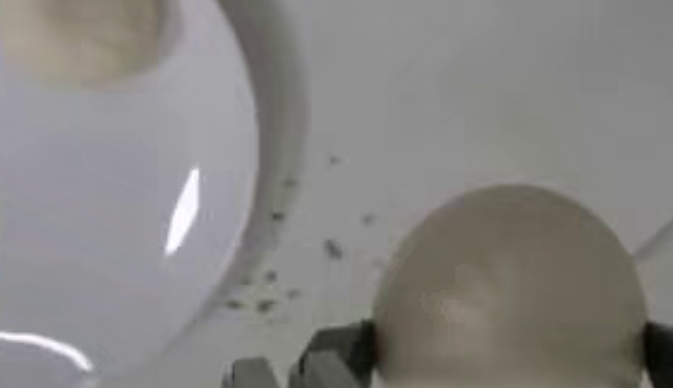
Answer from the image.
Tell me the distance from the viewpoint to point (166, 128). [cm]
47.1 centimeters.

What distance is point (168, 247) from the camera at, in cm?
49.8 centimeters.

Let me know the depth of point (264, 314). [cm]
52.2 centimeters.

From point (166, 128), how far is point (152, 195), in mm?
43 millimeters.

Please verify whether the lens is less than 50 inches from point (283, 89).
Yep.

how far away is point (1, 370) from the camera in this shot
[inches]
20.3 inches.

